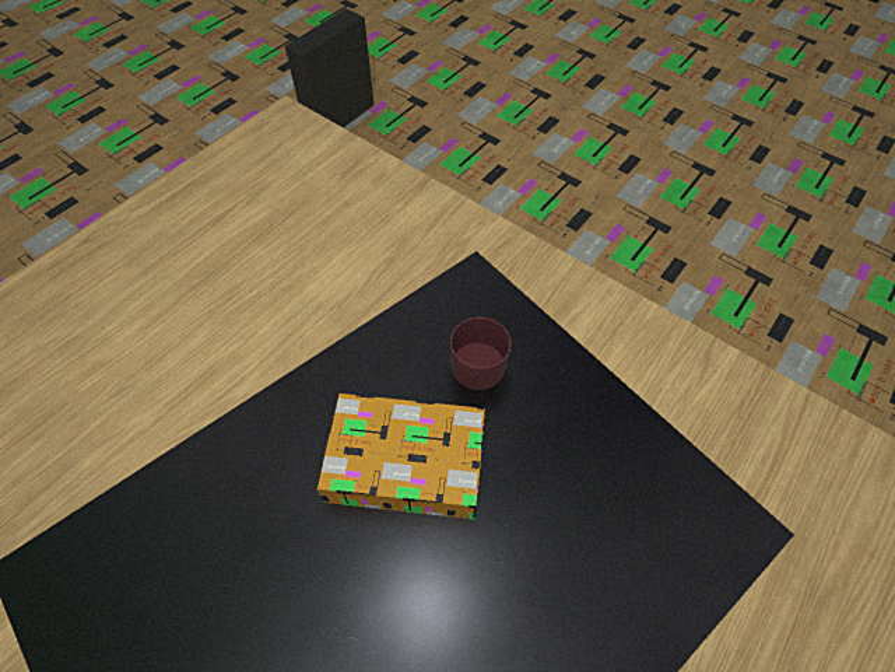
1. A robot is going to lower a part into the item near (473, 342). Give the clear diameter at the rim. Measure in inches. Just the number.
2
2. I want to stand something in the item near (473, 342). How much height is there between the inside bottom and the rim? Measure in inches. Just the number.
2
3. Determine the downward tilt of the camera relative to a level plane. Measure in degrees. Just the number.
57
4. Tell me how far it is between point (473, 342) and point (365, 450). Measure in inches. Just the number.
7
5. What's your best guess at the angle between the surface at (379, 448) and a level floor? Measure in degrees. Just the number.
0
